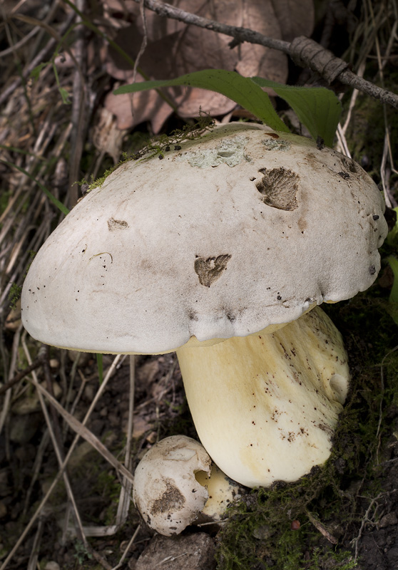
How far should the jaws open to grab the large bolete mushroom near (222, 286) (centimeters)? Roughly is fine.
To grasp the large bolete mushroom near (222, 286), the gripper must open about 12 cm.
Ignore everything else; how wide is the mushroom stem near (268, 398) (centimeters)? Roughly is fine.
The mushroom stem near (268, 398) is approximately 7 cm in width.
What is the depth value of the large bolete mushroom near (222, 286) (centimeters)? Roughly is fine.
Along the camera's viewing axis, the large bolete mushroom near (222, 286) is 23 cm out.
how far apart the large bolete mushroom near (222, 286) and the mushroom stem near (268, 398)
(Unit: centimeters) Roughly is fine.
The real-world distance between the large bolete mushroom near (222, 286) and the mushroom stem near (268, 398) is approximately 7 cm.
